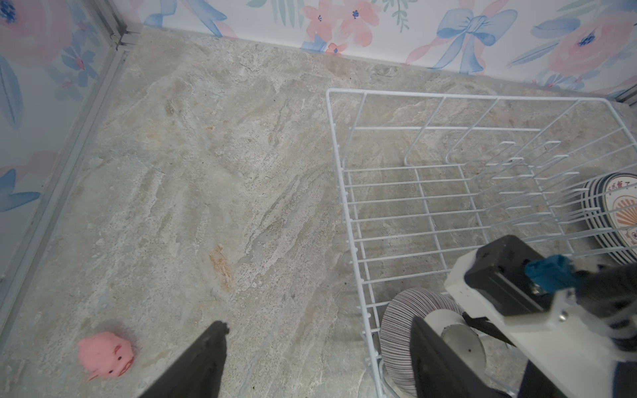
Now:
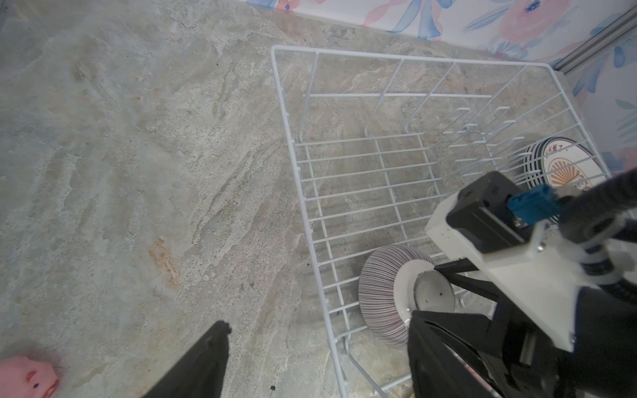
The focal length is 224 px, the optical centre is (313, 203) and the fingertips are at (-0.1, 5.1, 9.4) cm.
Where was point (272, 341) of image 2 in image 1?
[309, 353]
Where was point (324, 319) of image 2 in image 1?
[365, 335]
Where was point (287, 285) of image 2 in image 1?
[325, 300]
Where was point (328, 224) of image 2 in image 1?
[366, 246]
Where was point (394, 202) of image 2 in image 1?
[433, 230]
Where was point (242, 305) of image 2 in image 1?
[283, 314]
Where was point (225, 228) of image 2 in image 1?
[273, 242]
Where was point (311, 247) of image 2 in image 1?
[356, 267]
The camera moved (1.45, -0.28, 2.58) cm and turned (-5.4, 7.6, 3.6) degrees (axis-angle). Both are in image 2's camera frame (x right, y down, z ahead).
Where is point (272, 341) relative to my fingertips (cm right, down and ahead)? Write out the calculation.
Match in image 1: (309, 353)
Lens distortion: small
Corrected for the turn = (309, 353) rotated by (5.4, -7.6, -3.6) degrees = (288, 326)
Disparity in x = 288 - 272 = 16 px
Pixels from centre = 288 - 313 = -25 px
Depth = (focal length · move right - pixels from centre · move ahead) / disparity = (224 · 1.45 - (-25) · 2.58) / 16 = (324.8 - (-64.5)) / 16 = 389.3 / 16 = 24.3 cm
Right of the camera ≈ -4.4 cm
Down from the camera ≈ 13.9 cm
From the fingertips = (right, down, depth) - fingertips = (-4.4, 13.9, 24.3) - (-0.1, 5.1, 9.4) = (-4.3, 8.8, 14.9) cm
Would the fingertips close on that exact spot? no
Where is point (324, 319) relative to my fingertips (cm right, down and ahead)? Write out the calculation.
Match in image 1: (365, 335)
Lens distortion: small, but non-square pixels can throw off triangulation
Depth ≈ 16.2 cm
Right of the camera ≈ 0.8 cm
Down from the camera ≈ 7.9 cm
From the fingertips = (right, down, depth) - fingertips = (0.8, 7.9, 16.2) - (-0.1, 5.1, 9.4) = (0.9, 2.8, 6.8) cm
Would the fingertips close on that exact spot? no
